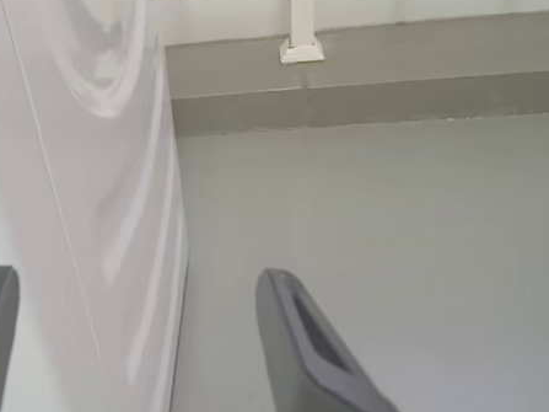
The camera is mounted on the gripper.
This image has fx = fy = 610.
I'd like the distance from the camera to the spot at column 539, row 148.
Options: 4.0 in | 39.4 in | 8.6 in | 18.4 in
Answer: 39.4 in
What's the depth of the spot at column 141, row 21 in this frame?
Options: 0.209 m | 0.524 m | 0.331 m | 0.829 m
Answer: 0.524 m
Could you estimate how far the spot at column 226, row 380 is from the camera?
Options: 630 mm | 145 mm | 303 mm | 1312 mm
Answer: 630 mm
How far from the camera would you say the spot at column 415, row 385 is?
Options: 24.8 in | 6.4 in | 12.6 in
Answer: 24.8 in
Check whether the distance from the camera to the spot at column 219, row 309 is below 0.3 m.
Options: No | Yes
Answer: No
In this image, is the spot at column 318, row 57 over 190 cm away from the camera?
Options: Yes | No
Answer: No
